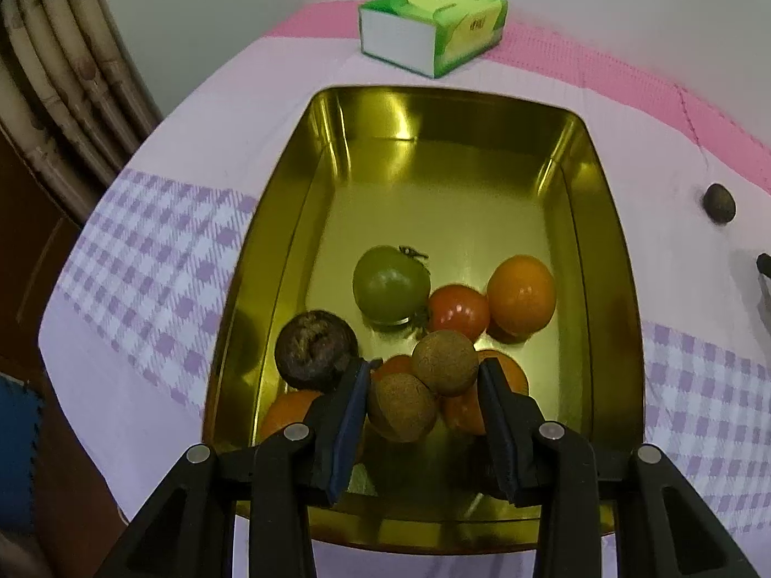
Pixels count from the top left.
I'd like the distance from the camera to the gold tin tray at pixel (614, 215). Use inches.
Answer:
Somewhere near 5.9 inches.
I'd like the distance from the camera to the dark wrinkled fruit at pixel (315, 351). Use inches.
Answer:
Somewhere near 5.5 inches.
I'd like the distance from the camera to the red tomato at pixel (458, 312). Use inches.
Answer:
Somewhere near 5.9 inches.
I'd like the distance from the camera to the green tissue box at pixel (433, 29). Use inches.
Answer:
Somewhere near 8.9 inches.
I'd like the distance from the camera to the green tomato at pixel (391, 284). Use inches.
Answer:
Somewhere near 5.9 inches.
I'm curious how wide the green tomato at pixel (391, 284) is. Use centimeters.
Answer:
About 3.6 centimeters.
